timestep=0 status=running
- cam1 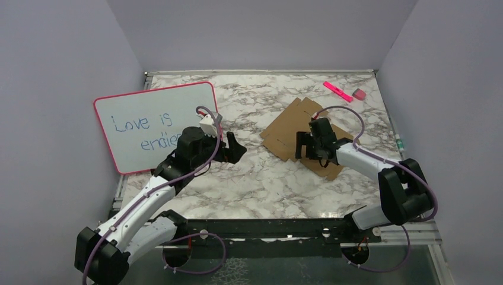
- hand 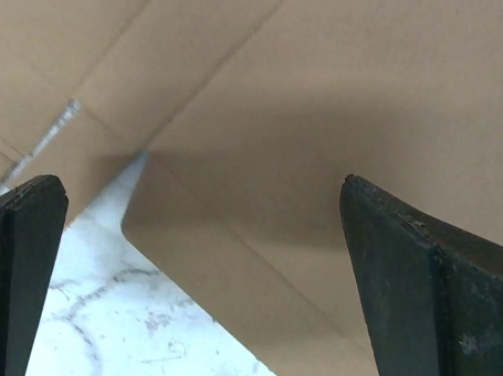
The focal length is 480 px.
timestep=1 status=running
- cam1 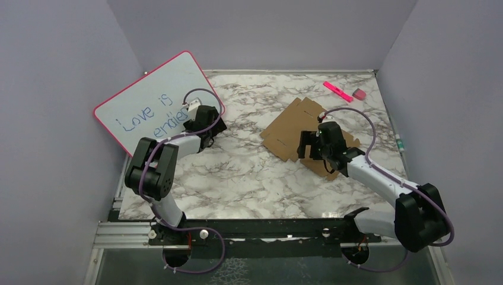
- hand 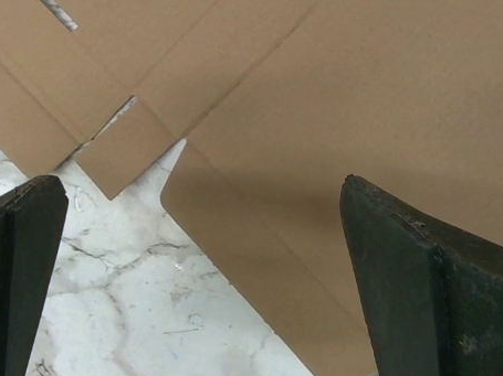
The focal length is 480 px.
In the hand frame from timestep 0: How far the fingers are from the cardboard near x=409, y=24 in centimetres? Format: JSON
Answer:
{"result_cm": 8.2}
